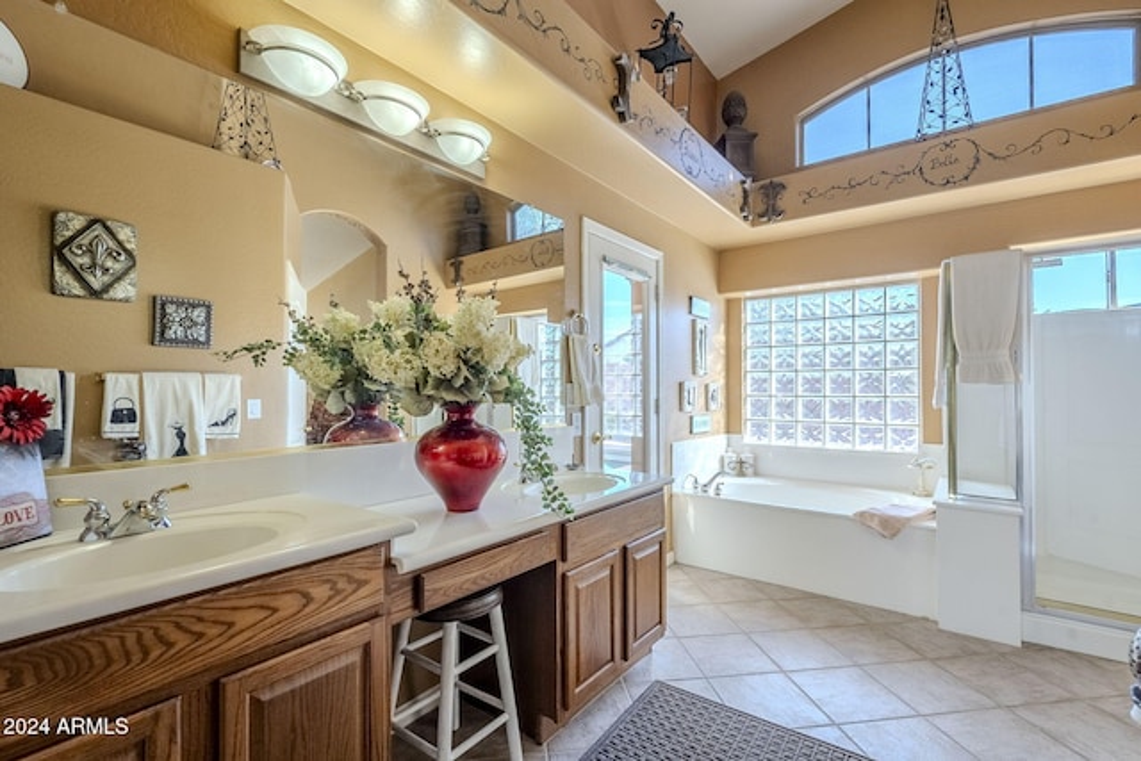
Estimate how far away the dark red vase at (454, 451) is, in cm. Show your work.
Edge pixels: (423, 433), (477, 509)
True size ≈ 29.1 cm
Size in pixels = √((477 − 423)² + (509 − 433)²) = 93 px
Focal length ≈ 500 px
Distance = focal length × true size / size in pixels = 500 × 29.1 / 93 = 156.5 cm
